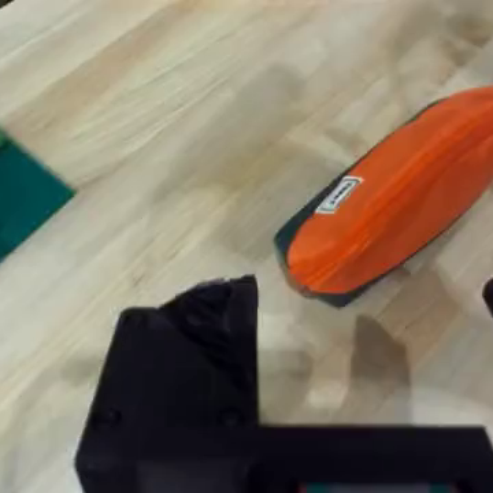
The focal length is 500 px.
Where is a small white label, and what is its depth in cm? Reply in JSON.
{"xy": [349, 182], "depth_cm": 35.6}
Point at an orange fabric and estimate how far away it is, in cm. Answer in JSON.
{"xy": [432, 166], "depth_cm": 32.4}
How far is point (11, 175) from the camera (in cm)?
38.0
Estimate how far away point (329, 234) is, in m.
0.327
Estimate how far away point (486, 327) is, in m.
0.393
